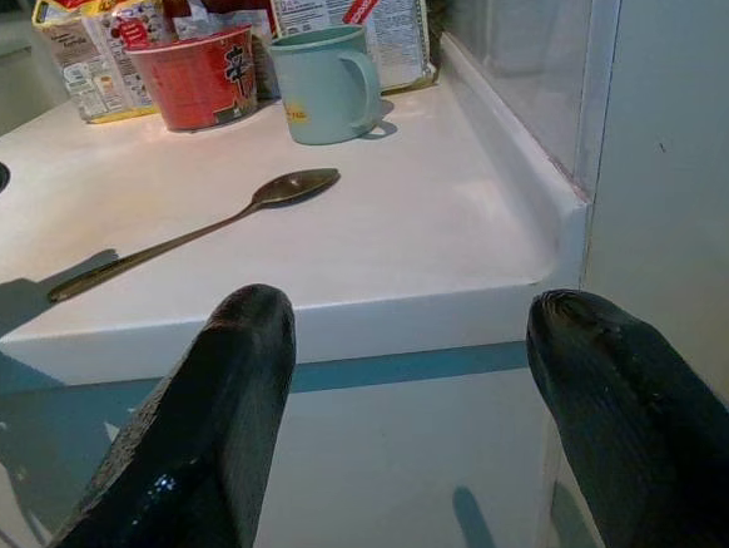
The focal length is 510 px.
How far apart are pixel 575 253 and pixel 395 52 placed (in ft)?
1.147

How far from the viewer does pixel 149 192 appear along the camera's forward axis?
39.8cm

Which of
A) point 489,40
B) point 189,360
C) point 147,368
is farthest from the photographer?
point 489,40

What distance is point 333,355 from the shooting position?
25.2 centimetres

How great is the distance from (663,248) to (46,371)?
30.6cm

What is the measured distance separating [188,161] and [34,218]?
127 mm

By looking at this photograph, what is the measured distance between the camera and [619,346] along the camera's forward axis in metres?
0.072

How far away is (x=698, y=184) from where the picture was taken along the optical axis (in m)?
0.205

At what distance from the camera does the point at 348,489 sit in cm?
33.8

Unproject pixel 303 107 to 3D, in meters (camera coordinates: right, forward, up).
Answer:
(-0.049, 0.413, 0.136)

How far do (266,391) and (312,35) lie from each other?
0.433 meters

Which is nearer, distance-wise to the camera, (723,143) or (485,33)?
(723,143)

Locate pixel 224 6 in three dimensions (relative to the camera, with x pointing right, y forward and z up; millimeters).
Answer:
(-153, 553, 292)

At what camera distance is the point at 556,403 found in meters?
0.093

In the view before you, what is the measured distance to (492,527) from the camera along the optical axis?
361mm

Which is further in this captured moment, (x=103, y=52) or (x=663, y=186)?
(x=103, y=52)

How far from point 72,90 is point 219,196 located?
38.4cm

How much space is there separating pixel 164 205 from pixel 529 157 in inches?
10.04

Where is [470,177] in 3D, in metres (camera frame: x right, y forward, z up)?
(0.068, 0.325, 0.062)

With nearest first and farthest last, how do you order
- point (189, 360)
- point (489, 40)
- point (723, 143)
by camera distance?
point (189, 360) → point (723, 143) → point (489, 40)

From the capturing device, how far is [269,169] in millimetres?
396

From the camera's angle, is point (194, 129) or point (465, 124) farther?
point (194, 129)

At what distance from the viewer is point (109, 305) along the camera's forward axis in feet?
0.871
